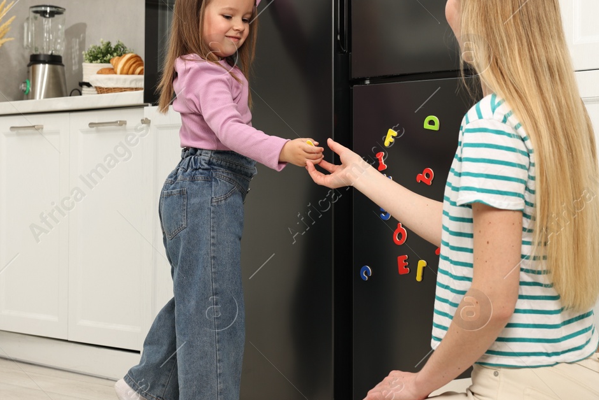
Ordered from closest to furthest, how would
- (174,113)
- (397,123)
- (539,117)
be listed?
(539,117)
(397,123)
(174,113)

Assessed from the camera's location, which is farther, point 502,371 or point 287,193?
point 287,193

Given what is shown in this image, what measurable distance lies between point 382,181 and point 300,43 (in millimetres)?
649

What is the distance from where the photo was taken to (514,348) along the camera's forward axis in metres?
1.51

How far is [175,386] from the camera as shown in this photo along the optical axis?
7.60 feet

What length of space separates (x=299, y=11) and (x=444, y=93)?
1.55 feet

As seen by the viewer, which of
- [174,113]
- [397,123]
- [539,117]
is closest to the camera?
[539,117]

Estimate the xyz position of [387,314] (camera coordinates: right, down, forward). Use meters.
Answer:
(0.20, 0.26, 2.16)

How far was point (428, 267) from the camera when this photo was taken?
209 cm

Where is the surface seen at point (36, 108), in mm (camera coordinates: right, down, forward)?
(-915, -319, 3361)

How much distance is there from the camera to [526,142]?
148 cm

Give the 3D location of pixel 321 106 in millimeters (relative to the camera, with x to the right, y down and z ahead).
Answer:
(52, -224, 2283)

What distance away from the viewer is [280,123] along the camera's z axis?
7.80 feet

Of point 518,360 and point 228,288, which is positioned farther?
point 228,288

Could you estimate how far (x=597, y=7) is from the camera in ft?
6.46

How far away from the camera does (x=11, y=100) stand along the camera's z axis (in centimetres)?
397

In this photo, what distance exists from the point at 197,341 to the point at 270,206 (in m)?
0.41

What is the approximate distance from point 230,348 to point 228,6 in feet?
2.55

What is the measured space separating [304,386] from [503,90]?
1.08 metres

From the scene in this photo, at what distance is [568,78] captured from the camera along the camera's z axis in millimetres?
1534

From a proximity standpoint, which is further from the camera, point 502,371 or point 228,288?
point 228,288

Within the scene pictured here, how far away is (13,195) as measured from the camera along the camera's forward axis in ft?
11.5

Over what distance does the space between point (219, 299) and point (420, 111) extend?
0.62 meters
